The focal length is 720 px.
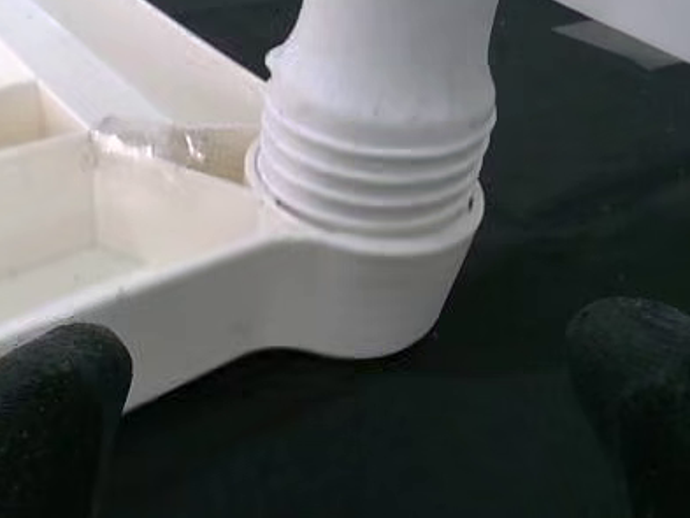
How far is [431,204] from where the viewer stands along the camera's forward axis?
183 mm

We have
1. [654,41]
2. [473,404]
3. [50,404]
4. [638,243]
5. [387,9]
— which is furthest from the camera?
[654,41]

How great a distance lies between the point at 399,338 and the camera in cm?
21.6

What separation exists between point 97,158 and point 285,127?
0.228 feet

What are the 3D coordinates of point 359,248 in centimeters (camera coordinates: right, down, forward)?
(0.3, -0.3, 18.5)

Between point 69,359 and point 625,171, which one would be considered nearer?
point 69,359

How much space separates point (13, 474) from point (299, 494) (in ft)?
0.413

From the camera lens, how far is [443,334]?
0.231 metres

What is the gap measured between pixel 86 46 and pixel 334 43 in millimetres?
223

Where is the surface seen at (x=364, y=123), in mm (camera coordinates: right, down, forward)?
(4, -32, 168)

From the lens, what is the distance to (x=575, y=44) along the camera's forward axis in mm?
461

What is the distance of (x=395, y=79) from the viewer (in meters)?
0.166

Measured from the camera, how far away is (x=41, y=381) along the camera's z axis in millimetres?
77

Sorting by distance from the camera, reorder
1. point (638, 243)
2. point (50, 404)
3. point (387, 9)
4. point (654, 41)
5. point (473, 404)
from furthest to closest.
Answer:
point (654, 41), point (638, 243), point (473, 404), point (387, 9), point (50, 404)

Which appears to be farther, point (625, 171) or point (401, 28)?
point (625, 171)

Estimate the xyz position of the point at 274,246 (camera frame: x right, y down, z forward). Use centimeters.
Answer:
(-1.8, -0.3, 17.9)

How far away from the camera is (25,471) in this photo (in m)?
0.067

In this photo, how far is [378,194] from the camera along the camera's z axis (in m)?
0.177

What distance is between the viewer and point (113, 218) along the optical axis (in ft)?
0.736

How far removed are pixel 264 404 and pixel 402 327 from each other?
0.152 ft

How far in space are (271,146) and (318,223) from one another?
0.078 feet

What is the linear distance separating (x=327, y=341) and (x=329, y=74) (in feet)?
0.259

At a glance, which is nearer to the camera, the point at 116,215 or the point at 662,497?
the point at 662,497
